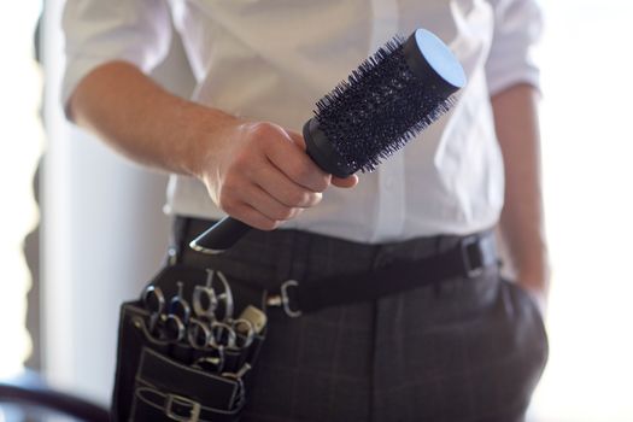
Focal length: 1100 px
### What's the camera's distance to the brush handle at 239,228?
33.5 inches

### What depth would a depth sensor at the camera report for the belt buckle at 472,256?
41.2 inches

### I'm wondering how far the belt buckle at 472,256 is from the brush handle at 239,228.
11.3 inches

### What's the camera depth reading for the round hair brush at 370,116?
30.7 inches

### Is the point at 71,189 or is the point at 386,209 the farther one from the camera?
the point at 71,189

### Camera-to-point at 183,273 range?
38.5 inches

